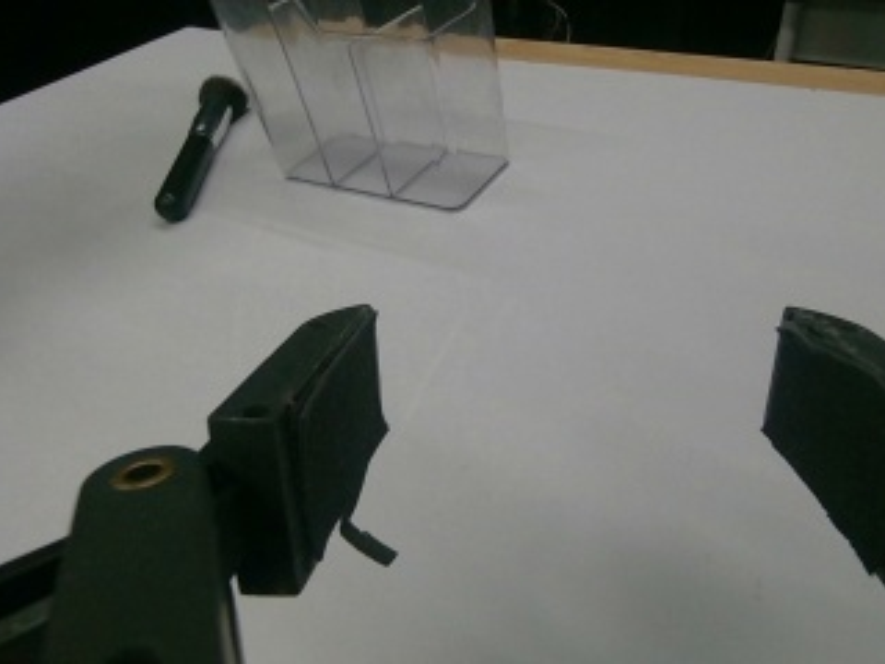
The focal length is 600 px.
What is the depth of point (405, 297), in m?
0.263
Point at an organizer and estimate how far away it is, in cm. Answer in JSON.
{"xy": [371, 76], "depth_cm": 26.9}
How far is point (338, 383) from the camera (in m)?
0.082
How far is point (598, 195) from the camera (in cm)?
30.6
